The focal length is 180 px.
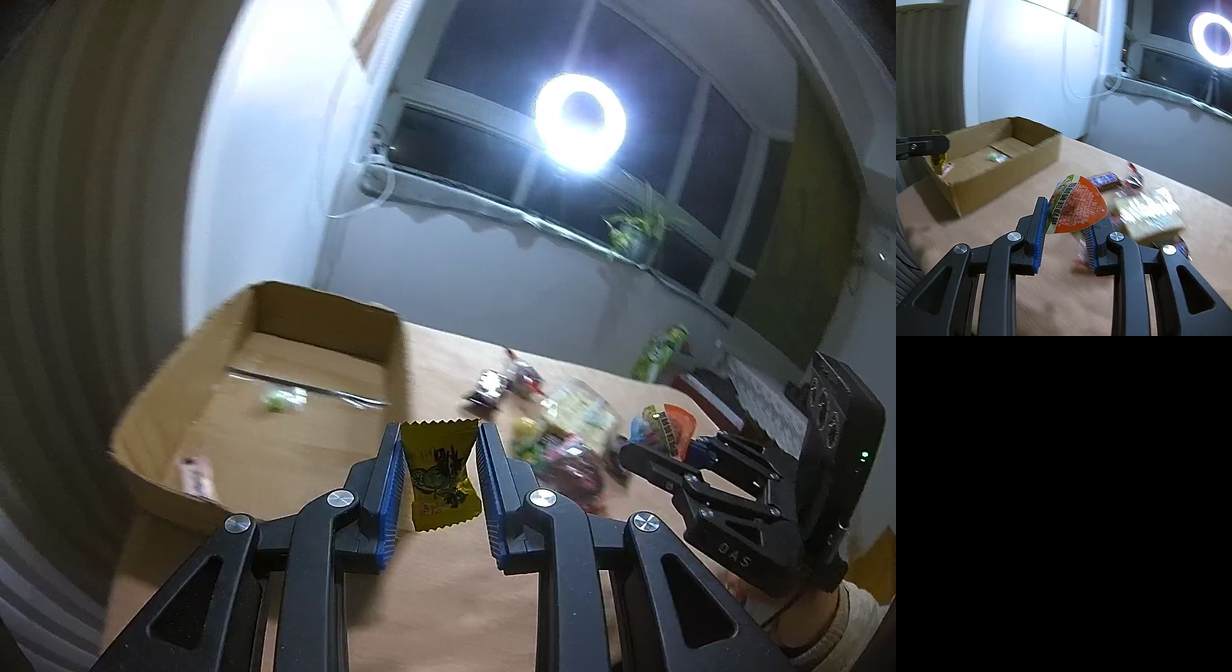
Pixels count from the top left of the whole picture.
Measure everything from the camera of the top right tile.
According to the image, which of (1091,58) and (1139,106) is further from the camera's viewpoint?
(1139,106)

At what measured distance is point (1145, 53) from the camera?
1.160 m

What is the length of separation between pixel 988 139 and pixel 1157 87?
696 mm

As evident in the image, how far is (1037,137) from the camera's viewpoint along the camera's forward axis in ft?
1.337

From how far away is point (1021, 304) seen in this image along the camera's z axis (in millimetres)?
139

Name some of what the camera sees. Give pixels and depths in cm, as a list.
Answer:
- orange-and-green sachet (1079, 209): 9.2 cm

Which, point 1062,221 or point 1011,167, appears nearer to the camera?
point 1062,221

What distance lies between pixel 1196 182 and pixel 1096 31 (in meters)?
0.860

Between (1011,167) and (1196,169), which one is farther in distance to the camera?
(1196,169)

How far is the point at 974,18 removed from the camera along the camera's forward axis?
222mm

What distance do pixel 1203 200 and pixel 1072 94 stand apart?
1.922 feet

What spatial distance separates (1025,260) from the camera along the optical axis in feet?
0.229

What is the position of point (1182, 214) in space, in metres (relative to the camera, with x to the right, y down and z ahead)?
(0.228, 0.092, 0.277)

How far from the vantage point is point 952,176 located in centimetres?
28.4

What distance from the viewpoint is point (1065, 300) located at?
0.149 m

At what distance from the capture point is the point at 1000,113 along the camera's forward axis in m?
0.419

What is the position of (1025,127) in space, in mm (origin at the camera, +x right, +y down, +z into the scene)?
(-96, -101, 422)

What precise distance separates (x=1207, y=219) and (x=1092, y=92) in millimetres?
726
